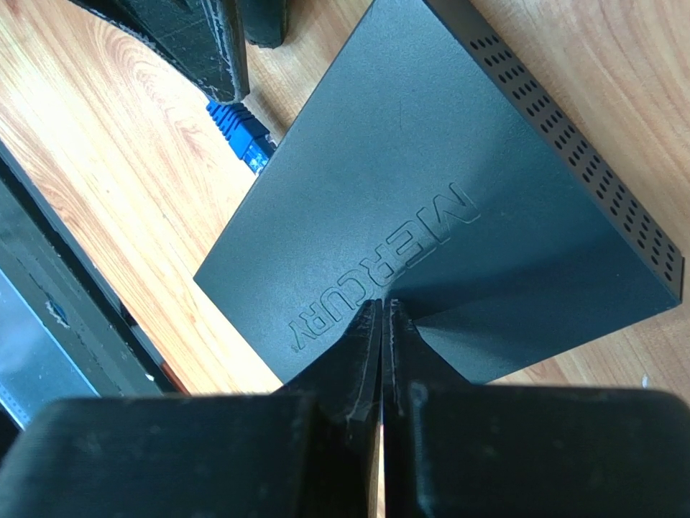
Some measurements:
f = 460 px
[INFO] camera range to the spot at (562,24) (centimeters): 10.8
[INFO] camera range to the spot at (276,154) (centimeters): 14.7
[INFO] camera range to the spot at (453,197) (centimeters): 11.8
